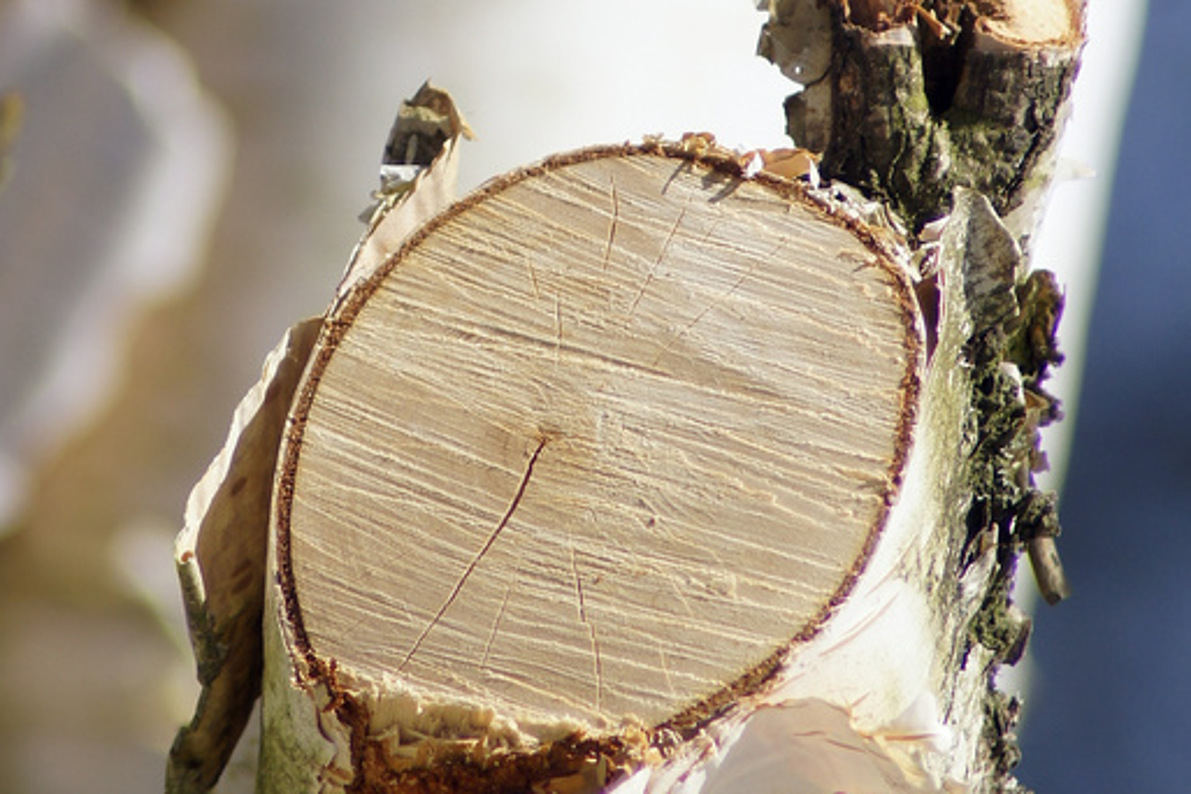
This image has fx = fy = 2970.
what is distance of the tree rings on cut surface near [595, 444] to the camera
In cm, please. Leave out the unit.
33.8

In the actual world, the surface at [762, 751] is how far from the tree rings on cut surface near [595, 444]? In cm, please. Leave out the unit.
3.9

Estimate the distance from the camera to the surface at [634, 774]. In cm, please. Leave out the unit.
31.5

Quick one: depth of the surface at [908, 361]? In cm, please. Leave out the unit.
33.3

Can you tell how far the surface at [762, 751] is from the camera? In cm, please. Leave out the unit.
32.5

How far does the camera sit from the surface at [481, 790]? In cm, please. Leave out the unit.
32.4

How far do you reckon the surface at [908, 361] is from the surface at [481, 790]? In cm, please. Leave out the unit.
6.7

